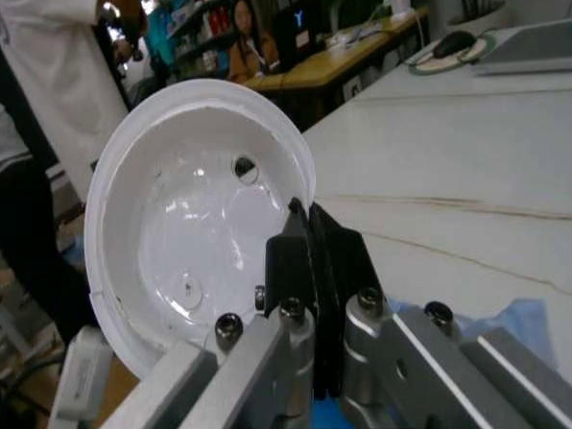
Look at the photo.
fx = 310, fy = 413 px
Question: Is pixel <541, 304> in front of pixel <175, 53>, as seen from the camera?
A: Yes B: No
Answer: A

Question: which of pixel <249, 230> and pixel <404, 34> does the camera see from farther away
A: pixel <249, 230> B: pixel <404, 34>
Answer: B

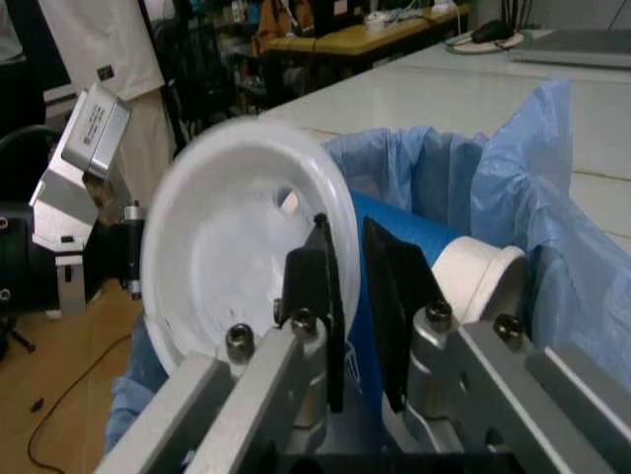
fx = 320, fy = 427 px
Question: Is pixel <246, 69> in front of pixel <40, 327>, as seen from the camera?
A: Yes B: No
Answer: B

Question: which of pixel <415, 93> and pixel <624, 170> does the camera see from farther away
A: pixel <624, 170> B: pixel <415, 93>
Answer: B

